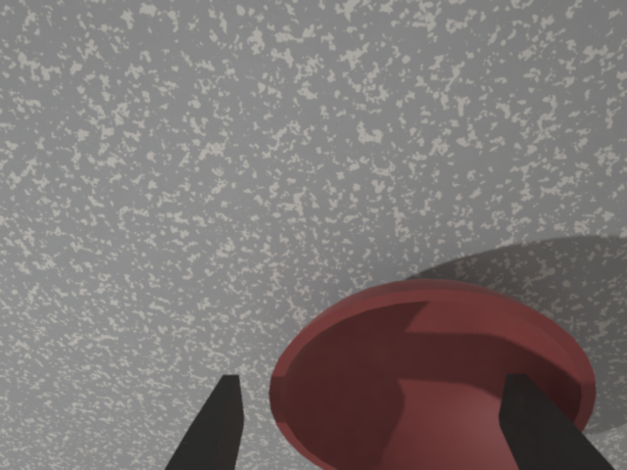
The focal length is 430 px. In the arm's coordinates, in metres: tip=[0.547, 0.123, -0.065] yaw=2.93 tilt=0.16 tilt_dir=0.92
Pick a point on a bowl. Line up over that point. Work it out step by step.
Bowl: at (420, 377)
Going straight down, the gripper lands at: (369, 347)
Offset right in the picture ≈ 0.015 m
Offset up in the picture ≈ -0.011 m
Picture right, in the arm's axes = (cos(yaw), sin(yaw)) = (cos(2.93), sin(2.93)) = (-0.978, 0.210)
Picture up, in the arm's axes = (-sin(yaw), cos(yaw)) = (-0.210, -0.978)
Move = offset right · picture right + offset up · picture up = 0.015 · (-0.978, 0.210) + (-0.011) · (-0.210, -0.978) = (-0.012, 0.014) m
New position = tip + move = (0.547, 0.123) + (-0.012, 0.014) = (0.535, 0.137) m
Length of the move = √((-0.012)² + 0.014²) = 0.018 m
Lined up before the move (within 0.02 m)? 0.018 < 0.02, so yes
